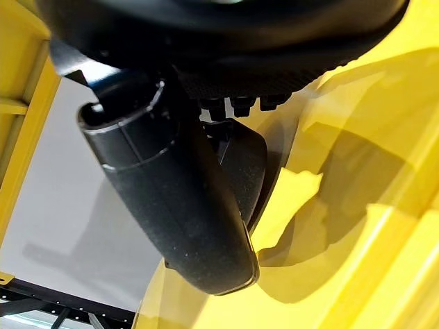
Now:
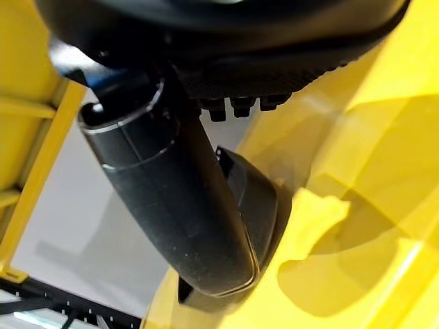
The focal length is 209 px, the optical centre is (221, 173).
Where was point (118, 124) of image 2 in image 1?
on the gripper
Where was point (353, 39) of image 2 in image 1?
on the gripper
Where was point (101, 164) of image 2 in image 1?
on the gripper
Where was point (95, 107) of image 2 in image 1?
on the gripper
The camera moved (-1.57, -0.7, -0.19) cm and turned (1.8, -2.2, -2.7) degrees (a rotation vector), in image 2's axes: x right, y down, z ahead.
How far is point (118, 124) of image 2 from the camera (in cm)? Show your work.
Match in image 1: it moves with the camera, so can't triangulate
Depth by eye ≈ 4.6 cm
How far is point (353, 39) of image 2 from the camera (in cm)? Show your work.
Match in image 1: it moves with the camera, so can't triangulate
Depth by eye ≈ 4.8 cm
